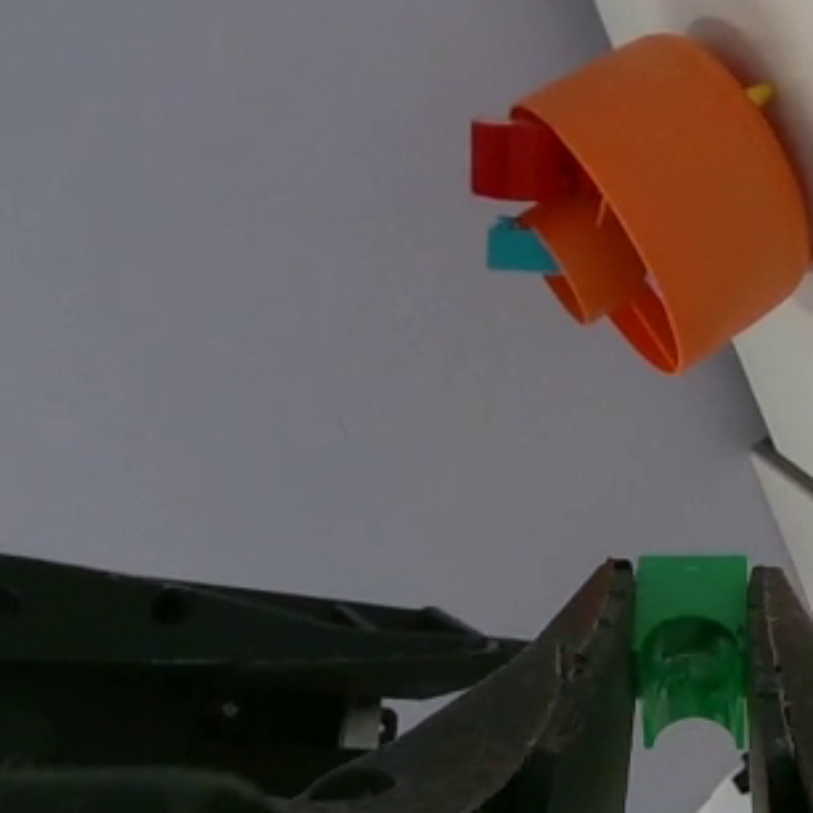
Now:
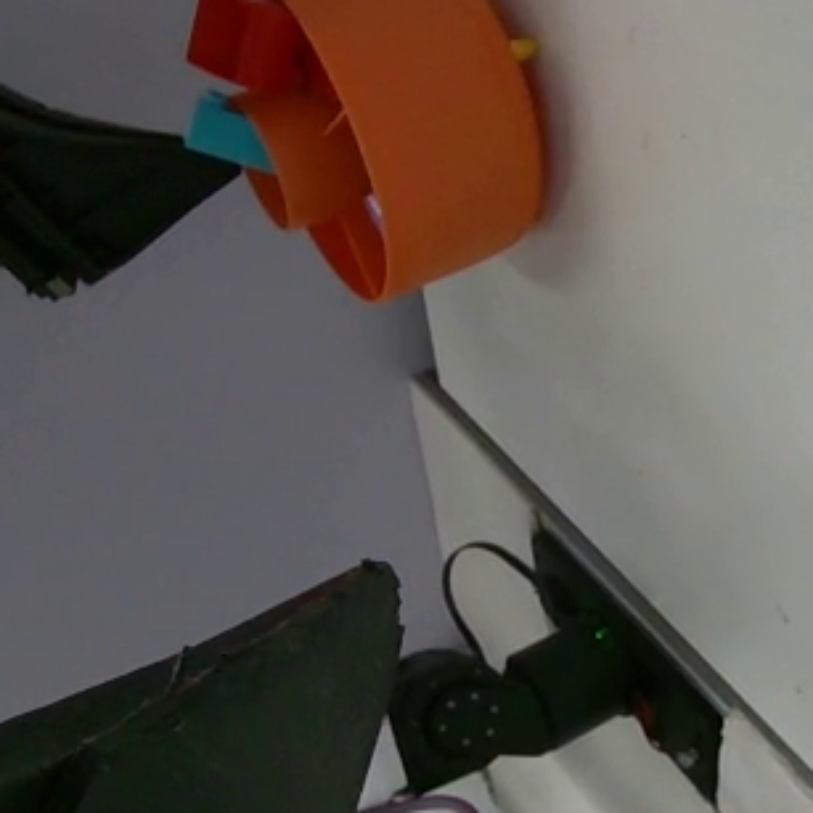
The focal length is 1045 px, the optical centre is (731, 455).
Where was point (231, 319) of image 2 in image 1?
[580, 427]
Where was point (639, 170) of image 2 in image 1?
out of view
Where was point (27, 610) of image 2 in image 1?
hidden
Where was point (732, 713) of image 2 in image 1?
out of view
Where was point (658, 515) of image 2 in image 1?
out of view
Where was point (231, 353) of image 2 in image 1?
[586, 459]
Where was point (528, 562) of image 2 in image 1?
out of view
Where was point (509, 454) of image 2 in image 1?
out of view
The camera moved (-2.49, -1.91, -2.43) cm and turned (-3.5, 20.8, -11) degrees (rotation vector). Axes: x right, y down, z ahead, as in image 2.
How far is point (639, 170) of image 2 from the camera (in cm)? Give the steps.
Same point in image 1: out of view, so can't triangulate
Depth ≈ 42.8 cm
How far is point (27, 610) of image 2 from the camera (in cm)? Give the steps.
Same point in image 1: hidden, so can't triangulate
Depth ≈ 71.2 cm
